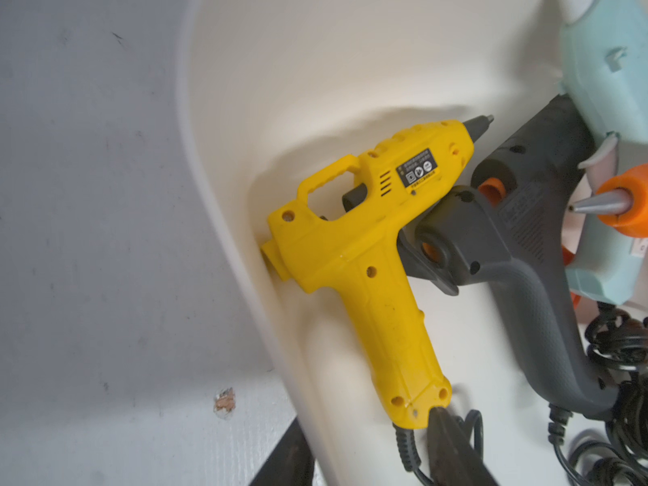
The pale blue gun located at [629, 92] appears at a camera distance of 11.2cm.
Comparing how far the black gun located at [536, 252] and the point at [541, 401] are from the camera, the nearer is the black gun located at [536, 252].
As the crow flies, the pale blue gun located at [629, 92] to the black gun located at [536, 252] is 7.6cm.
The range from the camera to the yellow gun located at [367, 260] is 10.5cm.
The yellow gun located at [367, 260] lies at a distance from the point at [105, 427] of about 12.6cm.
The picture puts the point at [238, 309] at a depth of 13.1cm.
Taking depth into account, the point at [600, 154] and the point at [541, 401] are 13.9cm apart.
